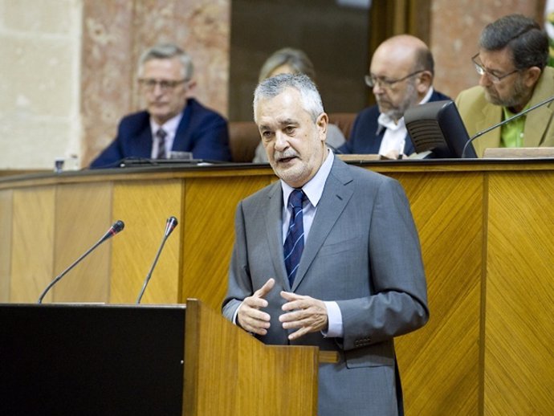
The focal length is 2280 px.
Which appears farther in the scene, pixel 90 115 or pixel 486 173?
pixel 90 115

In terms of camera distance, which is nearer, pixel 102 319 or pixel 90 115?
pixel 102 319

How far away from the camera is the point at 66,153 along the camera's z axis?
52.5ft

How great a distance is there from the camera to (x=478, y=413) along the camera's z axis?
8523 mm

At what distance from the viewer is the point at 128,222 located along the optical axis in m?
10.8

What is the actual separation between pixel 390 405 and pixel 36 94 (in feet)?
30.4

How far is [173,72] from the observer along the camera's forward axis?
13805 mm

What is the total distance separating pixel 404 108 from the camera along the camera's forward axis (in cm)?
1180

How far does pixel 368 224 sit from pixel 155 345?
1.01 meters

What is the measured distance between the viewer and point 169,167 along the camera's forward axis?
10281 millimetres

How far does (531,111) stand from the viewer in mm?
10133

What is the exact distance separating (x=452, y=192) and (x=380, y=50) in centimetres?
324

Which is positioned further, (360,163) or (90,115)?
(90,115)

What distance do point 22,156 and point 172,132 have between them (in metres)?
2.59

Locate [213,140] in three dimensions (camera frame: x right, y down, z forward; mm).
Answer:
(-375, -394, 13375)

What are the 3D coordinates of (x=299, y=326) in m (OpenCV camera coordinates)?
(0.07, 0.35, 6.81)

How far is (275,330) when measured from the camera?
7.22 meters

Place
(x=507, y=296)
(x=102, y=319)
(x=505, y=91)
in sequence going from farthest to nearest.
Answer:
(x=505, y=91) > (x=507, y=296) > (x=102, y=319)

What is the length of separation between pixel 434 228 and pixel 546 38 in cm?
188

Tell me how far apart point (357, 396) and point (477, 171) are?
195 centimetres

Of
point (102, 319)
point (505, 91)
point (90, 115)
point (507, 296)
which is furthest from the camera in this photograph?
point (90, 115)

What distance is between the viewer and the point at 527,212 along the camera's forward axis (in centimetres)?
850

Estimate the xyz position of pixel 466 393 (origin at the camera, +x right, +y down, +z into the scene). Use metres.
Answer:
(0.71, 0.70, 8.57)
